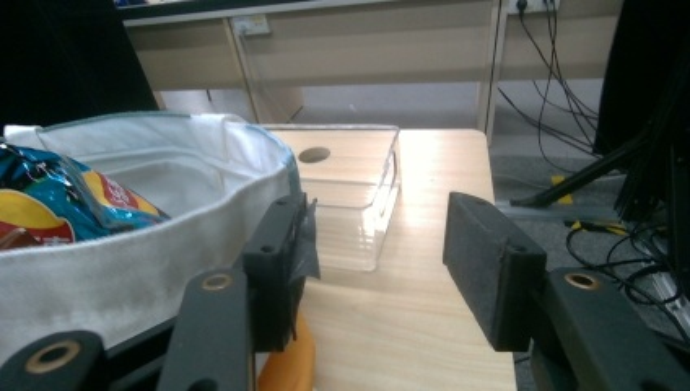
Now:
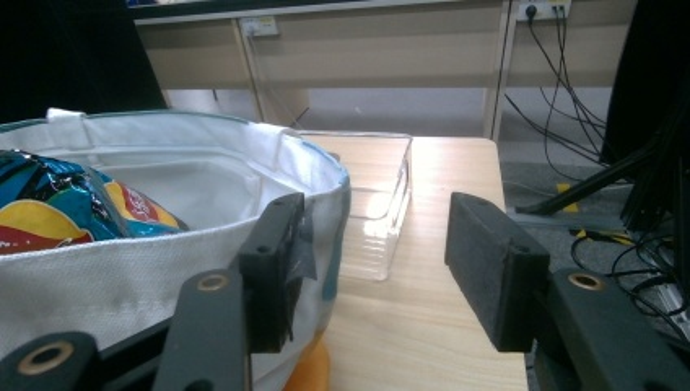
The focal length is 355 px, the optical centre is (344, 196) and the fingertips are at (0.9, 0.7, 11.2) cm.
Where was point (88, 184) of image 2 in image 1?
[63, 170]
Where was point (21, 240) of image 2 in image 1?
[2, 230]
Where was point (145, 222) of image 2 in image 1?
[124, 209]
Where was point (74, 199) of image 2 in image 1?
[50, 188]
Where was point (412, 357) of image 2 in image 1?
[400, 346]
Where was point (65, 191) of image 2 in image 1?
[42, 180]
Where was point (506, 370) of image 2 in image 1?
[493, 355]
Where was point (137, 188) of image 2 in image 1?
[116, 180]
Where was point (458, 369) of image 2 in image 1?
[446, 355]
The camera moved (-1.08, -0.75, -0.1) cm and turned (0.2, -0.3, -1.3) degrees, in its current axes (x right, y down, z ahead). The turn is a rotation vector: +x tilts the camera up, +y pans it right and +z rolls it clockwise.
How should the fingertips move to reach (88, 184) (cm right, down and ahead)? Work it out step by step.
In image 1: (63, 170)
Lens distortion: small
With the camera's turn undone = (63, 170) rotated by (-0.2, 0.3, 1.3) degrees = (67, 165)
Disparity in x = 67 - 88 = -21 px
Pixels from centre = 67 - 344 = -277 px
Depth = (focal length × move right - pixels from centre × move ahead) / disparity = (355 × (-1.08) - (-277) × (-0.1)) / (-21) = (-383.4 - 27.7) / (-21) = -411.1 / (-21) = 19.6 cm
Right of the camera ≈ -14.3 cm
Down from the camera ≈ -0.6 cm
From the fingertips = (right, down, depth) - fingertips = (-14.3, -0.6, 19.6) - (0.9, 0.7, 11.2) = (-15.2, -1.3, 8.4) cm
Between the fingers? no
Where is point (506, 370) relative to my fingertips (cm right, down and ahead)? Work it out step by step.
In image 1: (493, 355)
Lens distortion: small, but the shift is too small to rely on once the turn is undone
Depth by eye ≈ 26.0 cm
Right of the camera ≈ 12.0 cm
Down from the camera ≈ 12.9 cm
From the fingertips = (right, down, depth) - fingertips = (12.0, 12.9, 26.0) - (0.9, 0.7, 11.2) = (11.1, 12.2, 14.8) cm
Between the fingers? no
